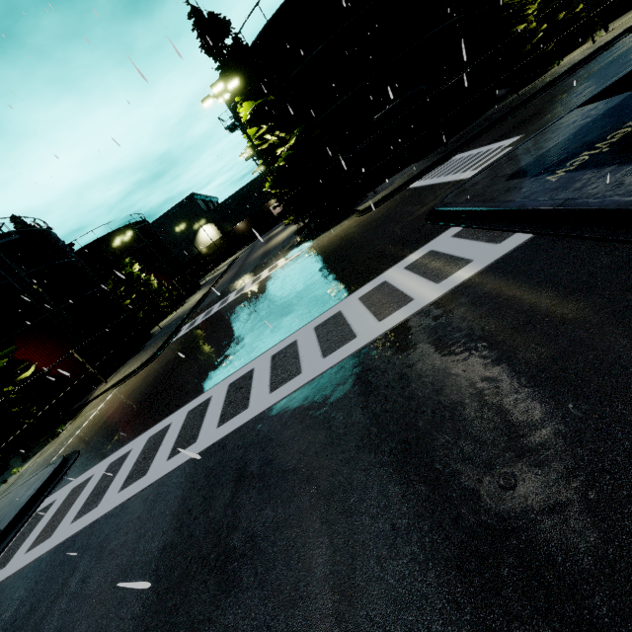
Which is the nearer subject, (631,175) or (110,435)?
(631,175)

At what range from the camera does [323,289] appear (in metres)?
10.7

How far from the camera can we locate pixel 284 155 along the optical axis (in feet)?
63.3

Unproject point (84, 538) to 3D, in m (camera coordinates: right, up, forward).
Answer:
(-4.65, -4.47, 6.34)

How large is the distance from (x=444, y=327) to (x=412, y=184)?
47.0 feet

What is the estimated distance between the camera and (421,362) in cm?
476

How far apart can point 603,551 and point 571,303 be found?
288 centimetres

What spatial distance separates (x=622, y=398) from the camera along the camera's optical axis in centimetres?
280

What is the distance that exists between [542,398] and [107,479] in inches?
385

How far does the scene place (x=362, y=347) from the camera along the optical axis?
612 centimetres

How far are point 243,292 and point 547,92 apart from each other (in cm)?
1972

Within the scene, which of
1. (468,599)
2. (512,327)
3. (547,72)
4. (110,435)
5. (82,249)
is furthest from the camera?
(82,249)

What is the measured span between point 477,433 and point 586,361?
1333mm

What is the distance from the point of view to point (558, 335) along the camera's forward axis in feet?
12.3

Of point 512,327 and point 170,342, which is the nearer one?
point 512,327

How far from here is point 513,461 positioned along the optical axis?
289 cm

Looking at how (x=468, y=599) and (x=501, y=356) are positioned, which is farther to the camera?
(x=501, y=356)

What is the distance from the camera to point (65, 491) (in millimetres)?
9266

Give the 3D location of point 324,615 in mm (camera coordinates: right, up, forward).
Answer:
(74, -2627, 2770)

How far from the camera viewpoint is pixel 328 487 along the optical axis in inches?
153

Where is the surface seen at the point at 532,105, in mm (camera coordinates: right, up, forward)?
(10718, 10425, 15625)

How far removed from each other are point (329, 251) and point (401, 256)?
22.3 feet

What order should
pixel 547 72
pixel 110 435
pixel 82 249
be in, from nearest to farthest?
1. pixel 110 435
2. pixel 547 72
3. pixel 82 249
